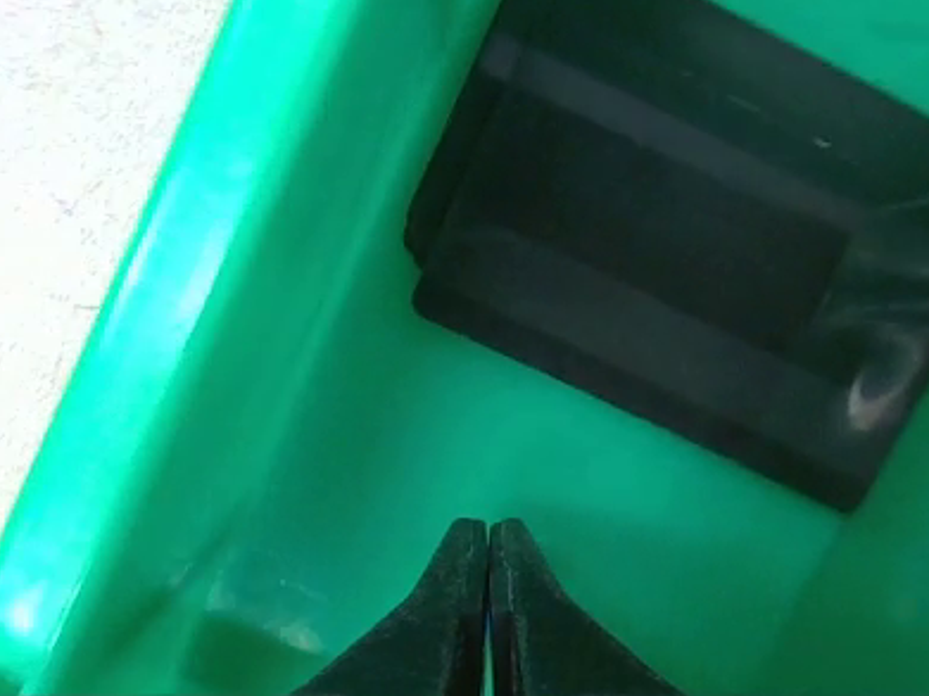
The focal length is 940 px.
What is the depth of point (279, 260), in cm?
10.2
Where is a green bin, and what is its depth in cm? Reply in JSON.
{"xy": [198, 286], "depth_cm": 8.5}
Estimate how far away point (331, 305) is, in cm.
15.4
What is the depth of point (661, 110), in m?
0.155
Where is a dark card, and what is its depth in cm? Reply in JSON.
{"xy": [718, 250], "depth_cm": 15.8}
